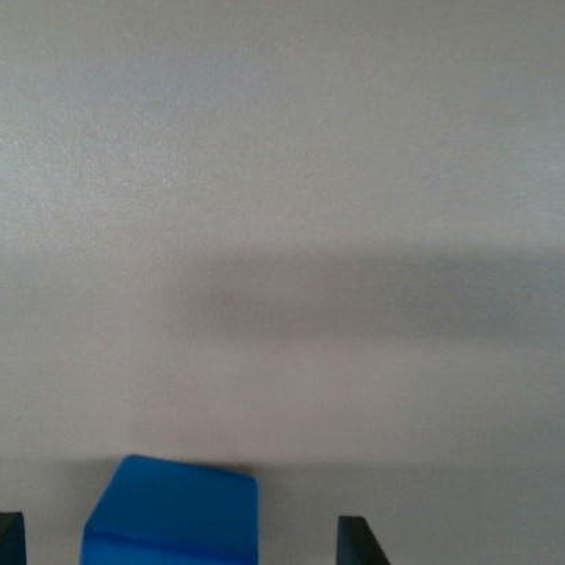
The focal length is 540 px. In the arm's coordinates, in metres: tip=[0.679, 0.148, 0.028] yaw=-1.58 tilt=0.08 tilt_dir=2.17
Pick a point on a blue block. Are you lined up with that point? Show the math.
Blue block: pixel (171, 533)
Going straight down, the gripper lands at: (187, 529)
Offset right in the image ~ -0.002 m
Offset up in the image ~ 0.006 m
Image right, in the arm's axes = (cos(yaw), sin(yaw)) = (cos(-1.58), sin(-1.58)) = (-0.009, -1.000)
Image up, in the arm's axes = (-sin(yaw), cos(yaw)) = (1.000, -0.009)
Move = offset right * image right + offset up * image up = -0.002 * (-0.009, -1.000) + 0.006 * (1.000, -0.009) = (0.006, 0.002) m
New position = tip + move = (0.679, 0.148) + (0.006, 0.002) = (0.685, 0.150) m
Distance to move = sqrt(0.006**2 + 0.002**2) = 0.006 m
Lined up (within 0.02 m)? 0.006 < 0.02, so yes
